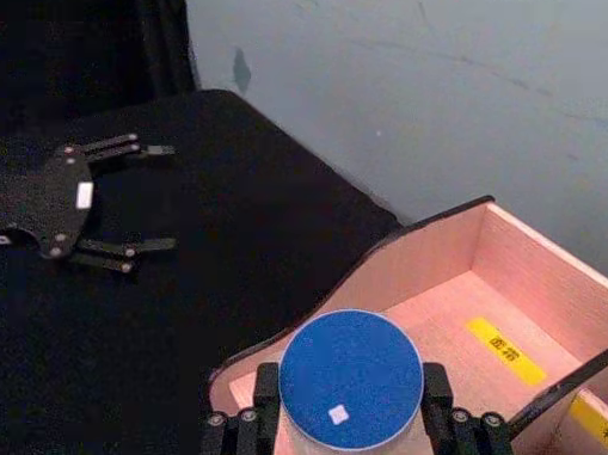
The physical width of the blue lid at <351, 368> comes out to 46 mm.
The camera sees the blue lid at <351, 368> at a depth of 153 mm.
